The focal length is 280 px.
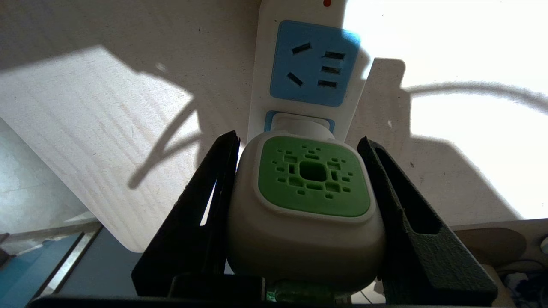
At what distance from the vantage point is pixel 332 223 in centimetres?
7.4

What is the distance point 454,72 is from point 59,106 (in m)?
0.24

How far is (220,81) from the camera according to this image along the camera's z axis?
15.9 cm

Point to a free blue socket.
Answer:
[314,63]

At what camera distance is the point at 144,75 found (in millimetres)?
161

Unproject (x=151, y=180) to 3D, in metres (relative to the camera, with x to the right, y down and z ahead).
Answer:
(-0.097, 0.020, 0.216)

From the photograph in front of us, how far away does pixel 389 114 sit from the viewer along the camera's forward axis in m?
0.17

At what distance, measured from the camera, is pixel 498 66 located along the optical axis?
0.483 ft

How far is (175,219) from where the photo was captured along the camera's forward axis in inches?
3.01

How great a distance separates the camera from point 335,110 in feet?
0.43

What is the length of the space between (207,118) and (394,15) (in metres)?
0.12

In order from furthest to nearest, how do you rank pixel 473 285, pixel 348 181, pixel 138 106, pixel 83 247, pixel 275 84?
pixel 83 247, pixel 138 106, pixel 275 84, pixel 348 181, pixel 473 285

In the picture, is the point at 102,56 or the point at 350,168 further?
the point at 102,56

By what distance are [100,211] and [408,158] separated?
0.853 ft

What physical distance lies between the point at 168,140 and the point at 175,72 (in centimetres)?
5.1

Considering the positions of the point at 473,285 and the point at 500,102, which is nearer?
the point at 473,285

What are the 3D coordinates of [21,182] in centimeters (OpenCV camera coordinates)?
(-132.9, 14.5, 142.4)

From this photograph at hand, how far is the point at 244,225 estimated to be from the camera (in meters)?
0.07
